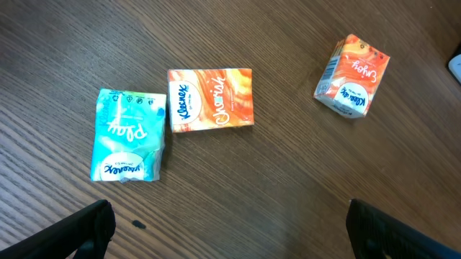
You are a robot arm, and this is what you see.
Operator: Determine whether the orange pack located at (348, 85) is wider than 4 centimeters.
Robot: yes
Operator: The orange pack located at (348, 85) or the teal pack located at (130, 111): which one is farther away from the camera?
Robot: orange pack
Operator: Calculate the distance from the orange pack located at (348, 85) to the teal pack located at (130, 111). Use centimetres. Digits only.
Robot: 20.4
